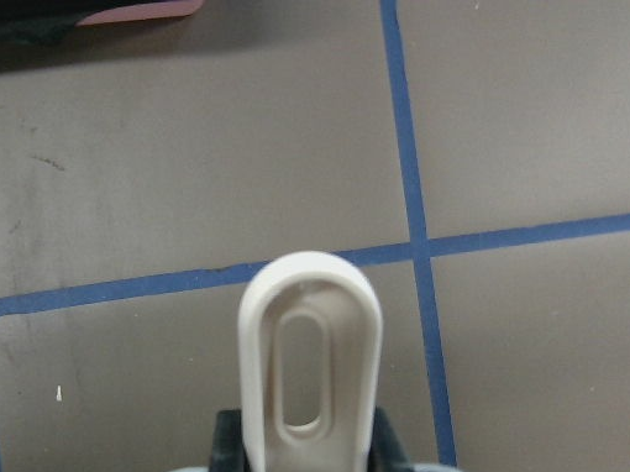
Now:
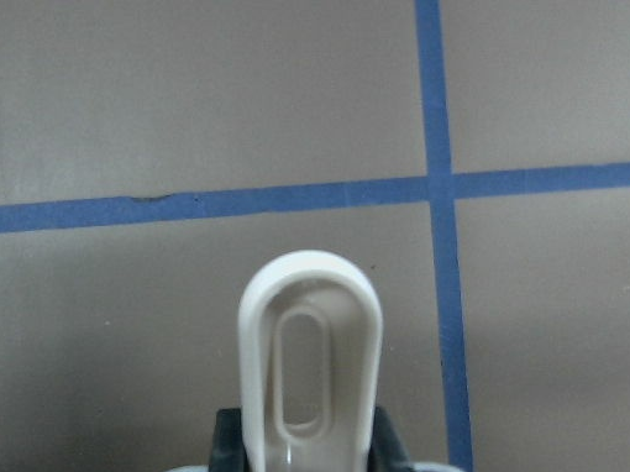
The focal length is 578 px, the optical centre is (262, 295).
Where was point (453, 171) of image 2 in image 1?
[428, 237]
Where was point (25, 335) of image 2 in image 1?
[133, 371]
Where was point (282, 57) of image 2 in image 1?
[304, 165]
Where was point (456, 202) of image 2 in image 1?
[431, 259]
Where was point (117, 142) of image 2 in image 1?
[193, 231]
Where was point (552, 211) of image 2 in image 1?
[500, 262]
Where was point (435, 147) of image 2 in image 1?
[415, 222]
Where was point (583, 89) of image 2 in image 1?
[516, 175]
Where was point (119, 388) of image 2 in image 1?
[201, 406]
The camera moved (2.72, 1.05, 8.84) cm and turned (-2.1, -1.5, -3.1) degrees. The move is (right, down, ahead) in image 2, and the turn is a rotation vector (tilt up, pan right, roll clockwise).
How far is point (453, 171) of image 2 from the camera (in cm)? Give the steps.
Same point in image 1: (428, 237)
Lens distortion: small
Without the rotation = (428, 237) rotated by (2.1, 1.5, 3.1) degrees = (449, 225)
Parallax in y = 225 − 171 = 54 px
Pixels from centre = 225 − 295 = -70 px
Depth = (focal length × move down − pixels from centre × move ahead) ÷ parallax = (578 × 1.05 − (-70) × 8.84) ÷ 54 = (606.9 − (-618.8)) ÷ 54 = 1225.7 ÷ 54 = 22.7 cm
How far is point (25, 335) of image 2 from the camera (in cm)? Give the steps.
Same point in image 1: (133, 371)
Lens distortion: small
Without the rotation = (133, 371) rotated by (2.1, 1.5, 3.1) degrees = (146, 343)
Parallax in x = 146 − 25 = 121 px
Pixels from centre = 146 − 262 = -116 px
Depth = (focal length × move right − pixels from centre × move ahead) ÷ parallax = (578 × 2.72 − (-116) × 8.84) ÷ 121 = (1572.16 − (-1025.44)) ÷ 121 = 2597.6 ÷ 121 = 21.5 cm
